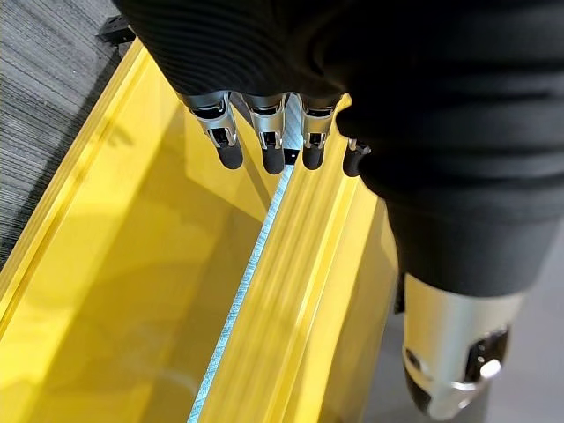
From where the camera stands, is the spot at pixel 222,94 or the spot at pixel 75,189 closer? Format: JSON
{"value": "spot at pixel 222,94"}
Can you tell how far the spot at pixel 56,40 is from the camera, in m? Format: JSON
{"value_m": 0.516}
What's the camera depth reading for the spot at pixel 424,346, in m? Format: JSON
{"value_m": 0.073}
